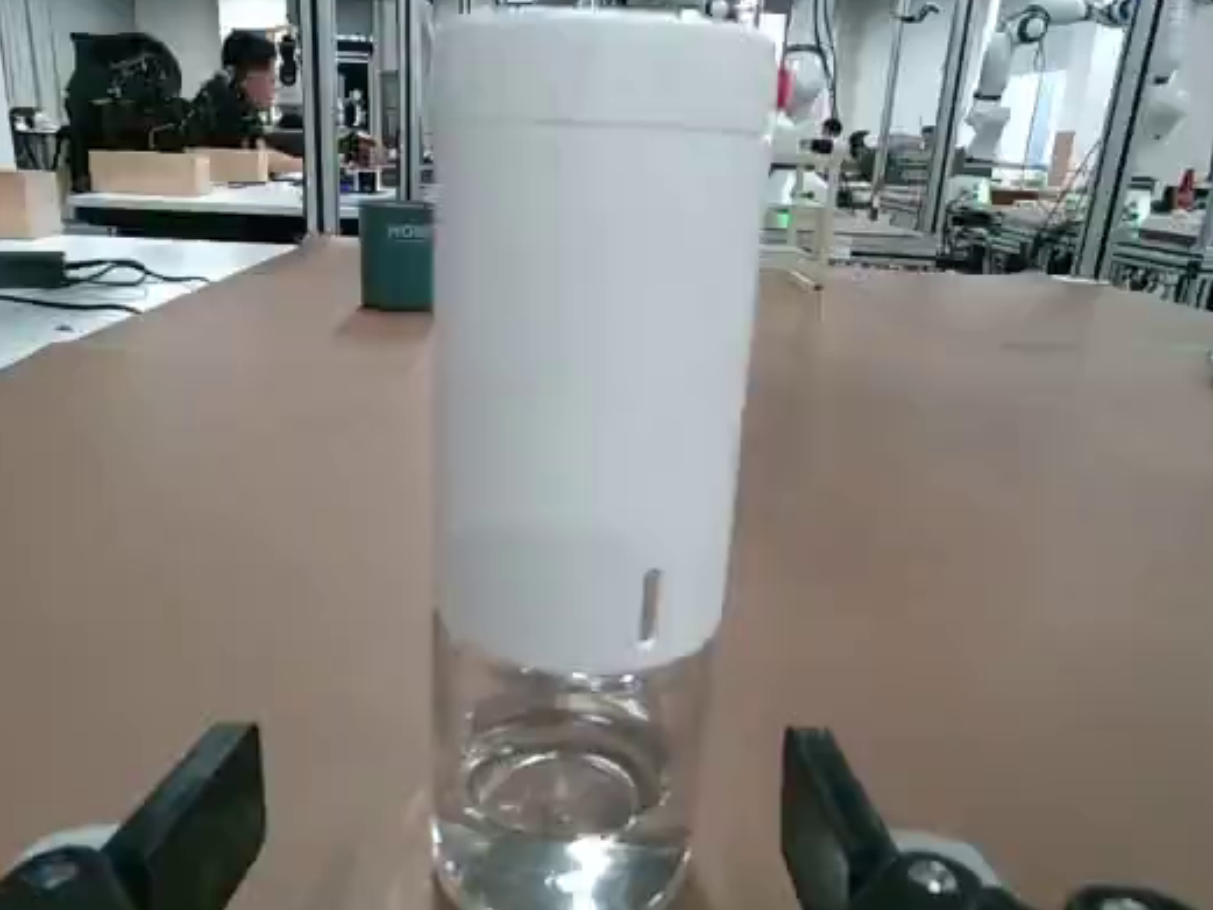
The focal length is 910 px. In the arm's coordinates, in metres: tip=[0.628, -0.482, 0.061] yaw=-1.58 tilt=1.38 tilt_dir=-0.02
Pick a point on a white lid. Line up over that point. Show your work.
White lid: at (513, 66)
Going straight down, the gripper lands: below the image
Offset right in the image ~ -0.005 m
Offset up in the image ~ 0.015 m
Image right, in the arm's axes = (cos(yaw), sin(yaw)) = (cos(-1.58), sin(-1.58)) = (-0.009, -1.000)
Image up, in the arm's axes = (-sin(yaw), cos(yaw)) = (1.000, -0.009)
Move = offset right * image right + offset up * image up = -0.005 * (-0.009, -1.000) + 0.015 * (1.000, -0.009) = (0.015, 0.005) m
New position = tip + move = (0.628, -0.482) + (0.015, 0.005) = (0.643, -0.477) m
Length of the move = sqrt(0.015**2 + 0.005**2) = 0.016 m
Lined up to begin with (within 0.02 m)? 0.016 < 0.02, so yes
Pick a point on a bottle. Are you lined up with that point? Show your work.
Bottle: at (601, 147)
Going straight down, the gripper lands: below the image
Offset right in the image ~ 0.009 m
Offset up in the image ~ 0.012 m
Image right, in the arm's axes = (cos(yaw), sin(yaw)) = (cos(-1.58), sin(-1.58)) = (-0.009, -1.000)
Image up, in the arm's axes = (-sin(yaw), cos(yaw)) = (1.000, -0.009)
Move = offset right * image right + offset up * image up = 0.009 * (-0.009, -1.000) + 0.012 * (1.000, -0.009) = (0.012, -0.009) m
New position = tip + move = (0.628, -0.482) + (0.012, -0.009) = (0.640, -0.491) m
Length of the move = sqrt(0.012**2 + (-0.009)**2) = 0.015 m
Lined up (within 0.02 m)? 0.015 < 0.02, so yes
